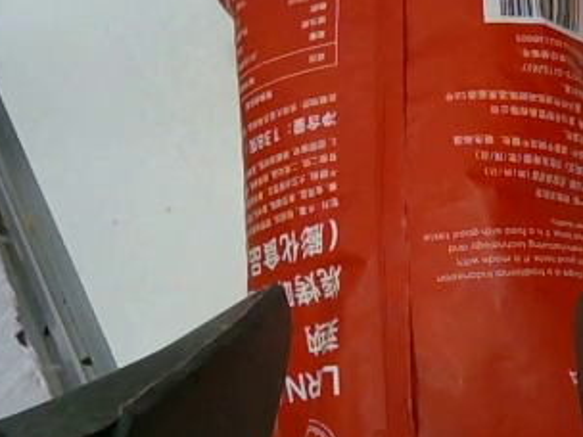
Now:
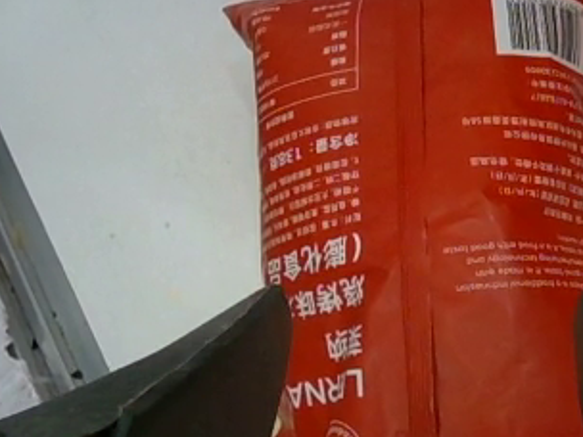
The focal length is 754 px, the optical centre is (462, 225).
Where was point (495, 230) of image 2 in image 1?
[480, 215]
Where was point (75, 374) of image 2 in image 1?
[85, 361]
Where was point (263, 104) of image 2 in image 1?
[244, 83]
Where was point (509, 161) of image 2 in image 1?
[496, 140]
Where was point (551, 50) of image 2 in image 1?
[545, 16]
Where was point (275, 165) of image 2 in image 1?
[254, 148]
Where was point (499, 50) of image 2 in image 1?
[488, 18]
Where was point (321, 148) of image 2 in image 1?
[298, 129]
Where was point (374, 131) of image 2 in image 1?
[353, 109]
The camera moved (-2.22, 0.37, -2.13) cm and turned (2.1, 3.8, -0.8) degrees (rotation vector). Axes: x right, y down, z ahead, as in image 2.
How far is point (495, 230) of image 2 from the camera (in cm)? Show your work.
Same point in image 1: (480, 215)
Lens distortion: small
Corrected for the turn = (480, 215) rotated by (-2.1, -3.8, 0.8) degrees = (430, 243)
Disparity in x = 430 - 495 = -65 px
Pixels from centre = 430 - 462 = -32 px
Depth = (focal length * move right - pixels from centre * move ahead) / disparity = (754 * (-2.22) - (-32) * (-2.13)) / (-65) = (-1673.88 - 68.16) / (-65) = -1742.04 / (-65) = 26.8 cm
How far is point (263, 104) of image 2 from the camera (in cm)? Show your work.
Same point in image 1: (244, 83)
Lens distortion: small
Corrected for the turn = (244, 83) rotated by (-2.1, -3.8, 0.8) degrees = (192, 105)
Disparity in x = 192 - 263 = -71 px
Pixels from centre = 192 - 462 = -270 px
Depth = (focal length * move right - pixels from centre * move ahead) / disparity = (754 * (-2.22) - (-270) * (-2.13)) / (-71) = (-1673.88 - 575.1) / (-71) = -2248.98 / (-71) = 31.7 cm
